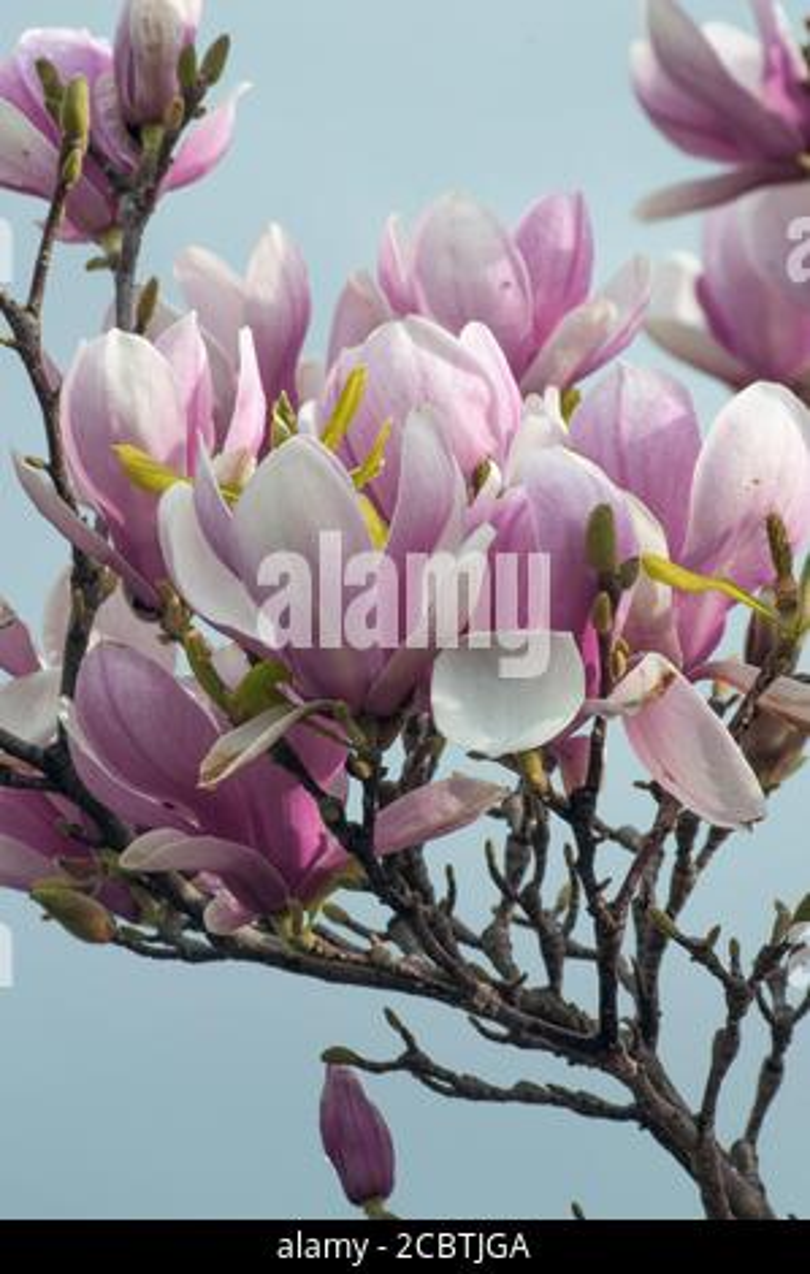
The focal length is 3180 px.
Prompt: What is the true 3D distance from the white magnolia petal at pixel (201,567) to the pink magnolia flower at pixel (242,811) in millimetres?
Response: Roughly 126mm.

Prompt: How far does the flower petal at pixel (686,746) lie from the point of view of this shot in millimetres?
Response: Roughly 1108mm.

Prompt: Please report the distance between the lens and the pink petal at pixel (643,440). Give it in millimetres.
Response: Roughly 1110mm.

Prompt: Kindly provide the distance between the flower petal at pixel (686,746) and the pink petal at pixel (643,440). Give it in millimetres.
Response: Roughly 108mm.

Prompt: Under 3000mm from the camera, the white magnolia petal at pixel (201,567)?
Response: Yes.

